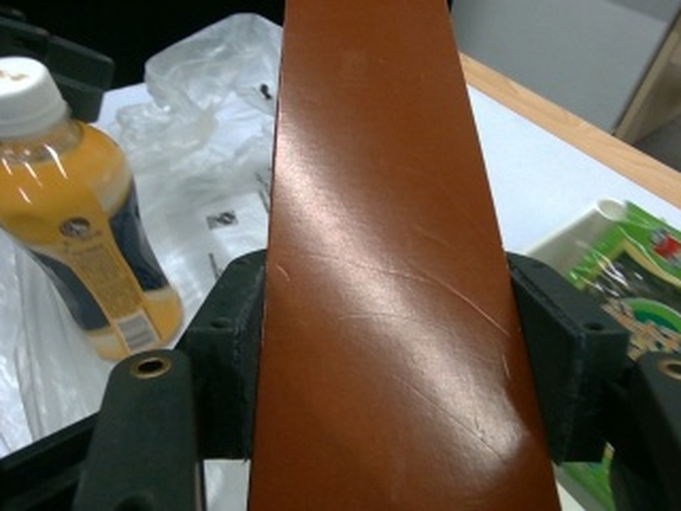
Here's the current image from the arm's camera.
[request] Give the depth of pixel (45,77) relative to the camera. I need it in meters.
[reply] 0.173 meters.
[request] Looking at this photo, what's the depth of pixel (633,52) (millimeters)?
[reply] 1250 millimeters.
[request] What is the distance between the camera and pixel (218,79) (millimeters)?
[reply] 319 millimeters.
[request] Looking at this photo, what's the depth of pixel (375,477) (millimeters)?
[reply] 72 millimeters.
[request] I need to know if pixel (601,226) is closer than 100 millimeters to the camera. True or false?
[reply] False.
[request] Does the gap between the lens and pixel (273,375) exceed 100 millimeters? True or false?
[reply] False.
